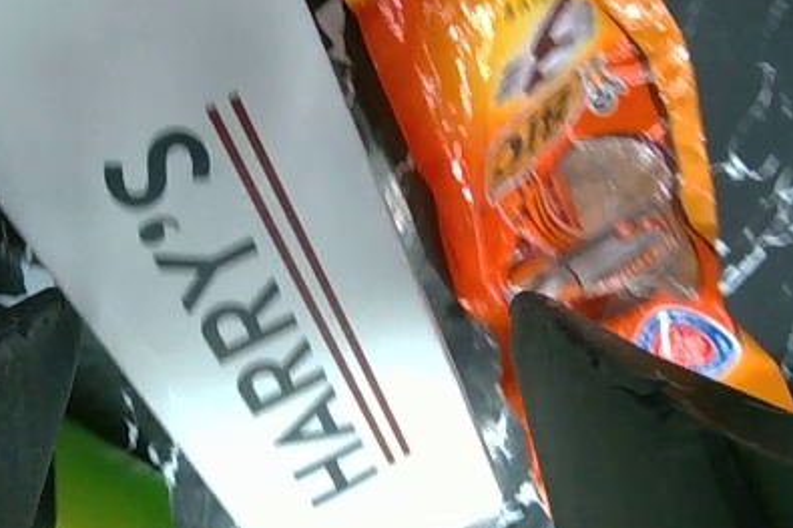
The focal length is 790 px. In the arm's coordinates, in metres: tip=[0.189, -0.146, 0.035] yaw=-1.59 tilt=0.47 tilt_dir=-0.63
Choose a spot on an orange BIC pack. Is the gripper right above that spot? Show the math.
Orange BIC pack: at (522, 35)
Going straight down, the gripper lands at: (290, 313)
Gap right in the picture ≈ 0.044 m
Gap up in the picture ≈ 0.050 m
Picture right, in the arm's axes = (cos(yaw), sin(yaw)) = (cos(-1.59), sin(-1.59)) = (-0.019, -1.000)
Picture up, in the arm's axes = (-sin(yaw), cos(yaw)) = (1.000, -0.019)
Move = gap right × picture right + gap up × picture up = 0.044 × (-0.019, -1.000) + 0.050 × (1.000, -0.019) = (0.049, -0.045) m
Target = tip + move = (0.189, -0.146) + (0.049, -0.045) = (0.238, -0.191) m
Length of the move = √(0.049² + (-0.045)²) = 0.067 m
Lined up (within 0.02 m)? 0.067 ≥ 0.02, so no
